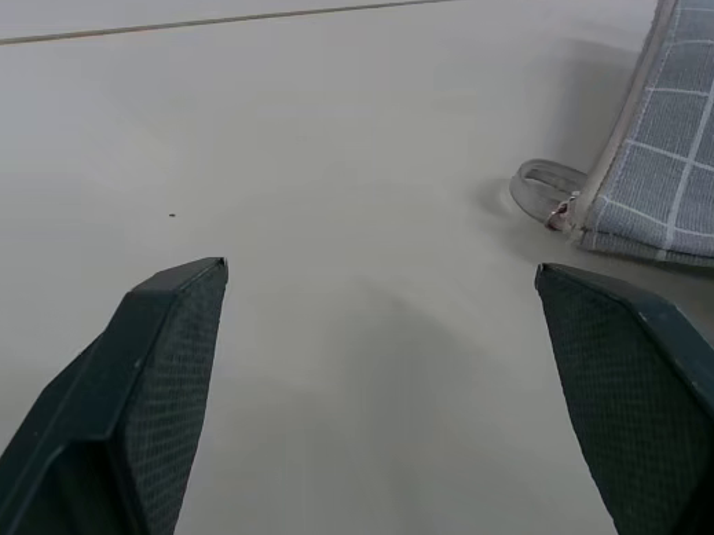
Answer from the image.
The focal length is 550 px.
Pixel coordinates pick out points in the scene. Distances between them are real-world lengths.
Query: Judging from the image, how far is the point at (698,113) from the point at (461,230)?
Result: 0.102 m
Query: Is it the point at (702,37) or the point at (66,400) that's closer to the camera?
Result: The point at (66,400)
Query: i need the depth for the point at (337,311)
Result: 0.142 m
Query: Checking: how far is the point at (461,230) from my camera right now?
Result: 0.172 m
Query: Which has more distance from the camera: the point at (698,113) or the point at (132,334)?
Result: The point at (698,113)
Query: Straight-line distance, the point at (337,311) to the point at (702,37)?
Result: 0.197 m
Query: I'd like the distance from the camera to the point at (410,286).
Result: 0.152 m
Query: Report the point-to-point distance between the point at (410,286) and the point at (66,400).
Result: 0.104 m
